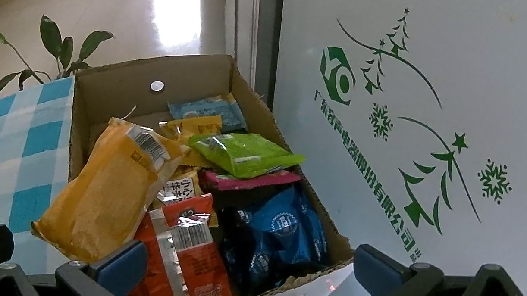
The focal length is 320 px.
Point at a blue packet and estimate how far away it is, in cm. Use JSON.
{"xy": [224, 107], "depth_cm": 37.3}
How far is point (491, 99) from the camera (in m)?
0.14
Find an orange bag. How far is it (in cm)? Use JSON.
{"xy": [184, 284], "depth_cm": 21.1}
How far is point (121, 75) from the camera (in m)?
0.33
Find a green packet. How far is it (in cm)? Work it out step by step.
Location: (249, 156)
Edge pixels: (203, 156), (303, 156)
Size in the image = 303 − 203 = 100 px
Real size ≈ 8.7 cm
Depth = focal length × real size / size in the image = 320 × 8.7 / 100 = 27.8 cm
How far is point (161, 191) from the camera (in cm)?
25.1
